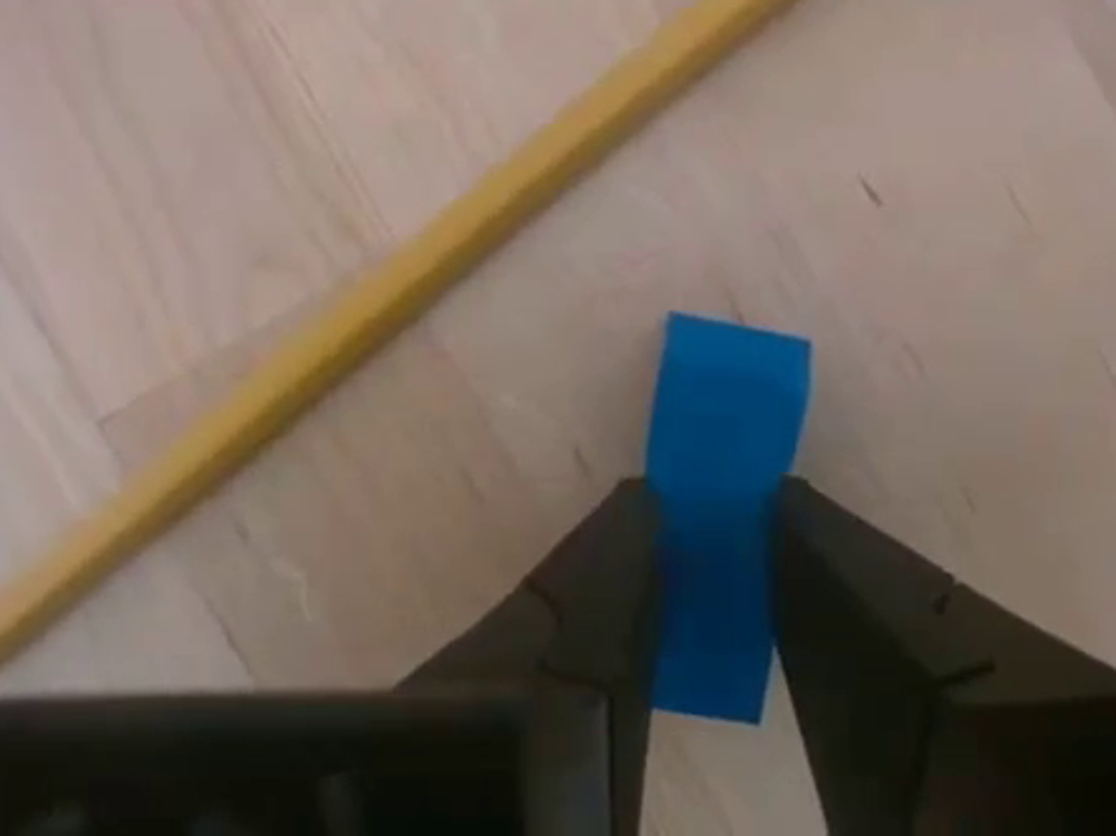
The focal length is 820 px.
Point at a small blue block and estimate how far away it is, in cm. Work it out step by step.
Position in the image: (736, 370)
Opposite edges: (686, 711), (741, 326)
Apparent size = sqrt((741 - 686)**2 + (711 - 326)**2) = 389 px
Real size ~ 4.9 cm
Distance from the camera = focal length * real size / apparent size = 820 * 4.9 / 389 = 10.3 cm
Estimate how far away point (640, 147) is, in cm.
10.4
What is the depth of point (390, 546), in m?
0.107
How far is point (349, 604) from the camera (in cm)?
10.7
